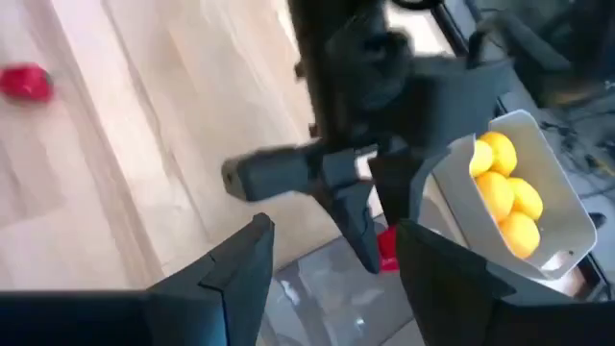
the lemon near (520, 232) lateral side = right
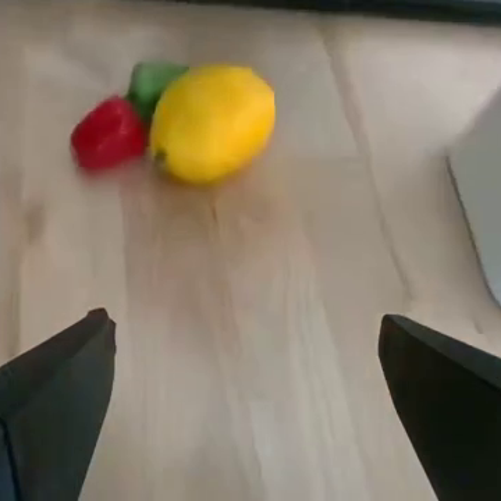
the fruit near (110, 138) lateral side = left
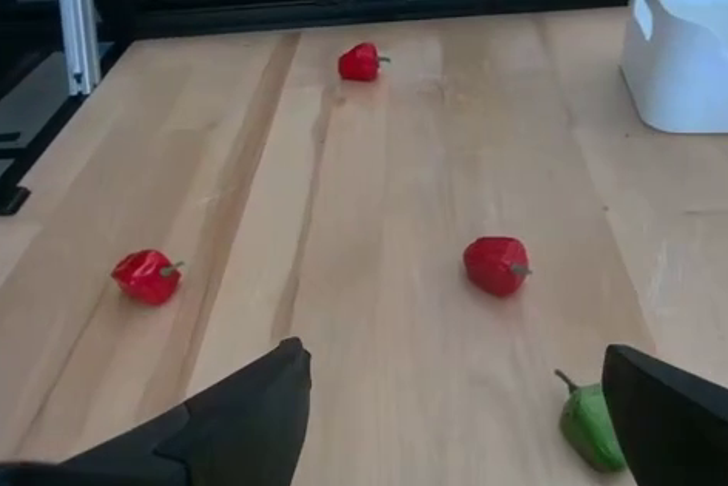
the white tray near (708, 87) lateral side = right
